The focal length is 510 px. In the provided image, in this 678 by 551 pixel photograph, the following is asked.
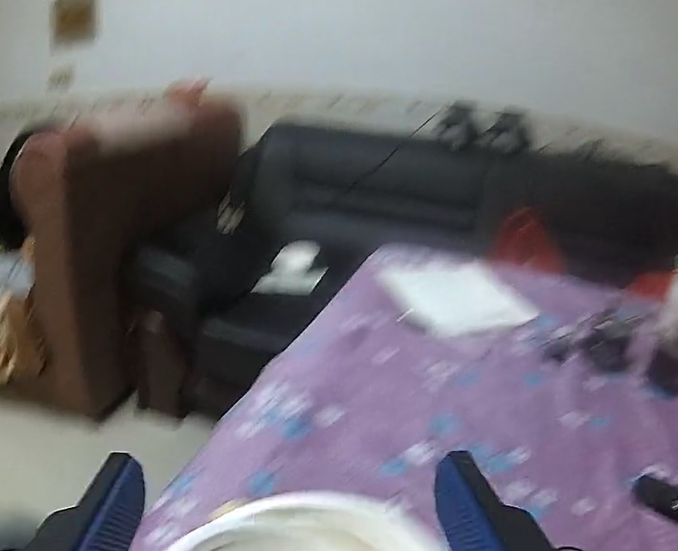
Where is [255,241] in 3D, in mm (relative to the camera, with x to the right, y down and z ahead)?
(-271, -113, 1643)

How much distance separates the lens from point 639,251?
1498 millimetres

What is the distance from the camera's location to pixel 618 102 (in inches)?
62.20

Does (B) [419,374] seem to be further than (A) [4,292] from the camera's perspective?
No

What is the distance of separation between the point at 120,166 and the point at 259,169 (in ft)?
1.835

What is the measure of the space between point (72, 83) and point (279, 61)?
1108 millimetres

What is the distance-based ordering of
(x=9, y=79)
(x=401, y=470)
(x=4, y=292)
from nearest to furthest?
(x=401, y=470) → (x=4, y=292) → (x=9, y=79)

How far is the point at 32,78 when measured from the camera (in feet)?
7.201

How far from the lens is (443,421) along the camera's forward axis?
1.518 ft

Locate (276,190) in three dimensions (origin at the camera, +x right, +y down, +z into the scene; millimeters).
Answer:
(-212, -294, 1738)

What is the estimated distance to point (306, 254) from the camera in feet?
5.426

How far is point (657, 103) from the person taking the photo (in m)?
1.532

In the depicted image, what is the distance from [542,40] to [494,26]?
18.1 cm

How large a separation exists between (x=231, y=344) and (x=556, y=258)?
868 millimetres

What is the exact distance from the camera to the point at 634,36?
147.6cm

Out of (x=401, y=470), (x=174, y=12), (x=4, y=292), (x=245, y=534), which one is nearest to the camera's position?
(x=245, y=534)

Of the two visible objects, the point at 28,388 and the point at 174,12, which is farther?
the point at 174,12

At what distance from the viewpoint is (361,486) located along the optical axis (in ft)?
1.238

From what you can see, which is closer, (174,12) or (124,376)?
(124,376)

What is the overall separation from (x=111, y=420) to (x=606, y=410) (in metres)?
1.458

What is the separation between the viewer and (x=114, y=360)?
56.69 inches

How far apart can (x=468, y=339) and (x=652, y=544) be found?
345 millimetres

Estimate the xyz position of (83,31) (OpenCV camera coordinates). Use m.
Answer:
(-1.184, -1.209, 2.030)
